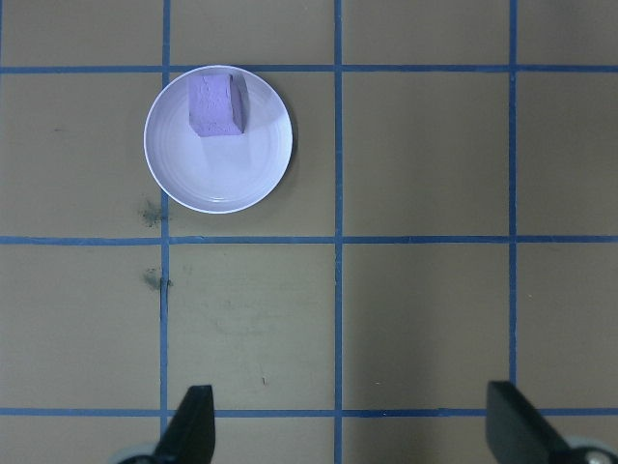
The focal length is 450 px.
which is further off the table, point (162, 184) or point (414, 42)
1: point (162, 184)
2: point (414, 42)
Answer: 1: point (162, 184)
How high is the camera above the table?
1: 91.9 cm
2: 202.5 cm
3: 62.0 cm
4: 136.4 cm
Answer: 3: 62.0 cm
